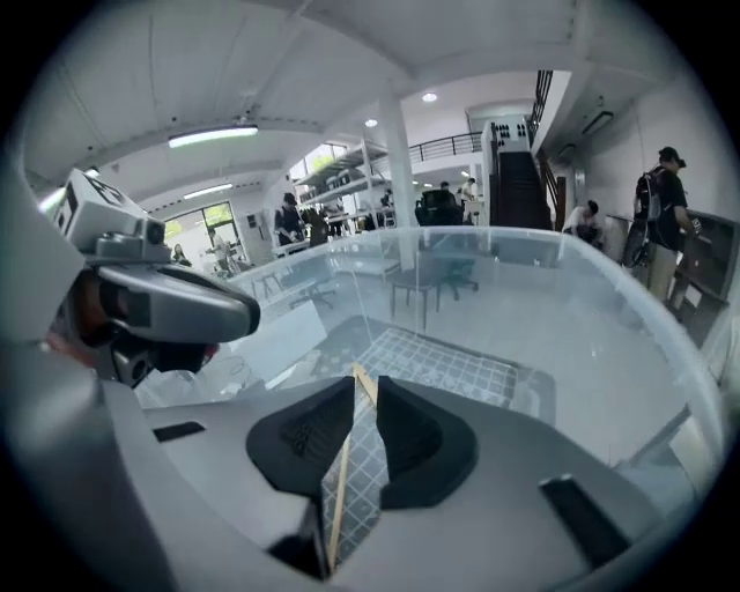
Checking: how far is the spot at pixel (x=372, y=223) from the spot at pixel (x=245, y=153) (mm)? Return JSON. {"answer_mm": 3337}
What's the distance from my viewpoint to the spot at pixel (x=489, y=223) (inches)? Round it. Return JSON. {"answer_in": 126}
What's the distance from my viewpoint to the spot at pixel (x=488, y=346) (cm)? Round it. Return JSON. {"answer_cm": 35}
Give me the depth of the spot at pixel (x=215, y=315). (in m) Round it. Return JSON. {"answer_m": 0.07}
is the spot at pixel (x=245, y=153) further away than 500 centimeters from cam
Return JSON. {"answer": false}
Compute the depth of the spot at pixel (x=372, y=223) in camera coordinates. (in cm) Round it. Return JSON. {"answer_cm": 215}
